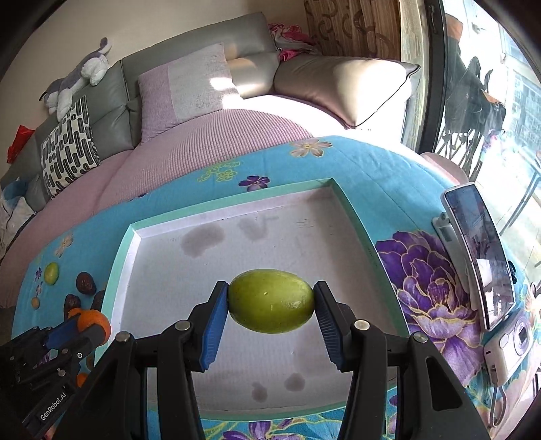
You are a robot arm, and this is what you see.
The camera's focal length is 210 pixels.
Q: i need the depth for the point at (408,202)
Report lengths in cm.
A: I'd estimate 23.2 cm.
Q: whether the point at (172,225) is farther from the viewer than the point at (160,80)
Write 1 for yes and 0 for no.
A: 0
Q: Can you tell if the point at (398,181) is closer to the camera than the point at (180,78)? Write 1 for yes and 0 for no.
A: 1
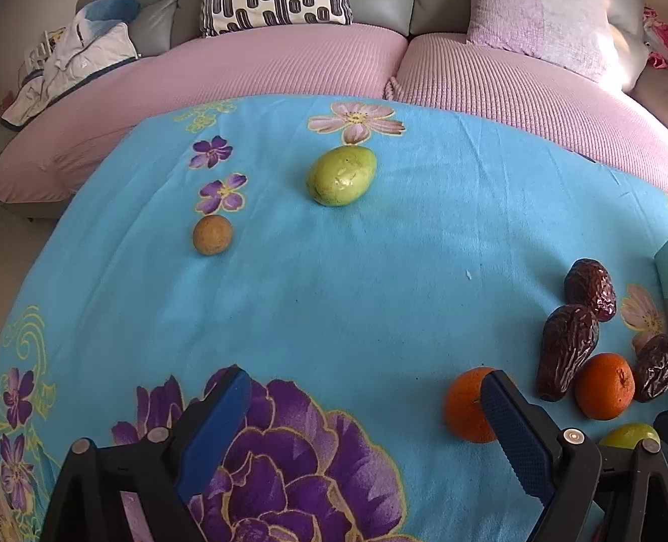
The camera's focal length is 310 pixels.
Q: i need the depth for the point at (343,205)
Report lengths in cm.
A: I'd estimate 20.3 cm.
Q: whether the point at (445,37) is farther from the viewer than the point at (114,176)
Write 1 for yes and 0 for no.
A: 1
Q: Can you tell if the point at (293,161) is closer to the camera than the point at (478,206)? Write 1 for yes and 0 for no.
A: 0
